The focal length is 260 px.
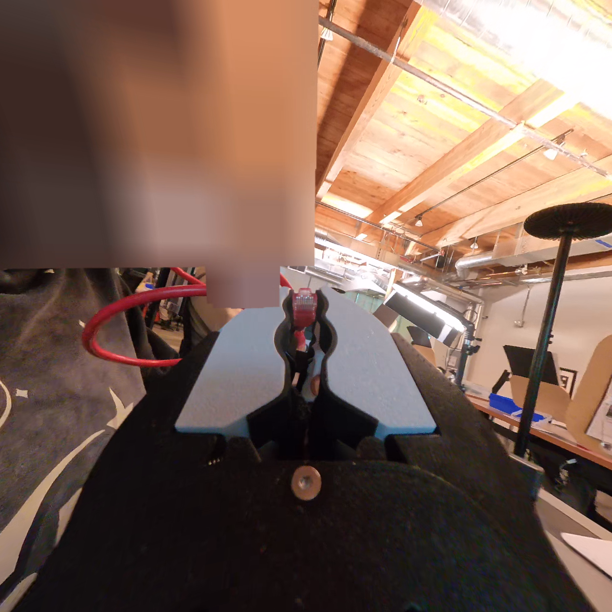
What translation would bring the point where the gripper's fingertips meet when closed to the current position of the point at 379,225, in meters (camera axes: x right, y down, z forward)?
(1.333, -1.458, 4.532)

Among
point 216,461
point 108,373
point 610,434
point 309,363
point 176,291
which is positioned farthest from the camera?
point 610,434

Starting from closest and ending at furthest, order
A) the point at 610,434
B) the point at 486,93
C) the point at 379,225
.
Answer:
the point at 610,434, the point at 486,93, the point at 379,225

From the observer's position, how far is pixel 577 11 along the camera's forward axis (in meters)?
1.268

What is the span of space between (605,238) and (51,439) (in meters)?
4.188

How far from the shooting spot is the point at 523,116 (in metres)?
2.200

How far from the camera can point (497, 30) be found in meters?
1.339

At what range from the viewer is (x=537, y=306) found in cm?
466.3

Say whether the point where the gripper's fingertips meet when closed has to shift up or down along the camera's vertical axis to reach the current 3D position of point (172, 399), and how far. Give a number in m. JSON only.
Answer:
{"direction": "down", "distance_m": 0.034}

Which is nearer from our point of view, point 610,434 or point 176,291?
point 176,291

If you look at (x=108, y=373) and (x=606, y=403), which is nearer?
(x=108, y=373)

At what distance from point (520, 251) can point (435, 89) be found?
7.681 feet

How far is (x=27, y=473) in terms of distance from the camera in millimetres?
138

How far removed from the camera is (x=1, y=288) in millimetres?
163

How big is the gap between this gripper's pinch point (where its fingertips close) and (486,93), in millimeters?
3424

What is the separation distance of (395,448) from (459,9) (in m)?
2.116

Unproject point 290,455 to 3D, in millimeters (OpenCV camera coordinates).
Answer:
(-8, 78, 135)

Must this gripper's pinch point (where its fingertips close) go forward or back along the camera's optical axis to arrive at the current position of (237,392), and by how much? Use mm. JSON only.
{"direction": "back", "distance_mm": 73}

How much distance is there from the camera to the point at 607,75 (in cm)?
139.7

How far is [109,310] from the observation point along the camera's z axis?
116mm

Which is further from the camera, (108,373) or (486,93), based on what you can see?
(486,93)

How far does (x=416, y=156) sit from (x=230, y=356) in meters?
4.148

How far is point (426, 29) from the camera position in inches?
69.19

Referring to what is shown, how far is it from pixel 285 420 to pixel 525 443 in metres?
1.891

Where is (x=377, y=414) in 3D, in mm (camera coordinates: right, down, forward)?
(19, 28, 67)

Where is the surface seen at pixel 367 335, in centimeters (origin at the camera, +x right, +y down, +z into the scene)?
(2.2, 1.1, 9.3)

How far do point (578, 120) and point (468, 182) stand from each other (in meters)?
1.191
